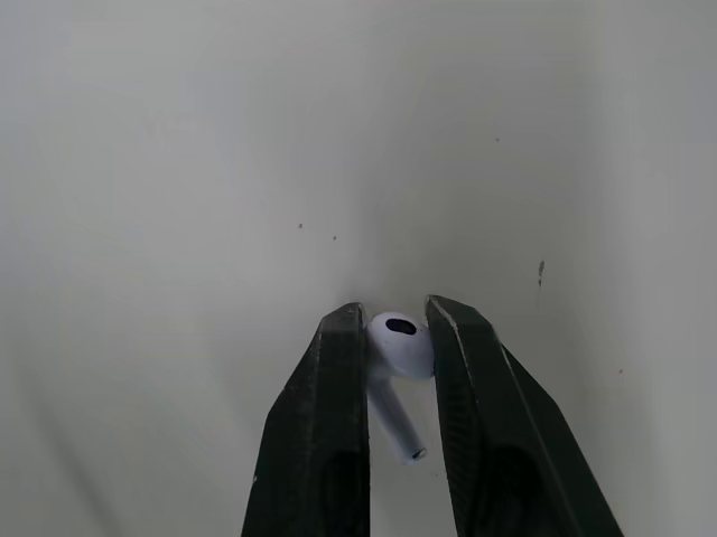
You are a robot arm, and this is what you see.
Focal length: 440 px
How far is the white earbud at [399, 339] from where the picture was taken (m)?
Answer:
0.091 m.
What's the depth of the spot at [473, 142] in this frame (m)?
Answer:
0.096 m.
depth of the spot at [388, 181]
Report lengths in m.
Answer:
0.098 m.
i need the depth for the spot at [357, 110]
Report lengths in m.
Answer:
0.095 m.
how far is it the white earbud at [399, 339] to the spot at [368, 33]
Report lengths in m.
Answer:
0.064 m.
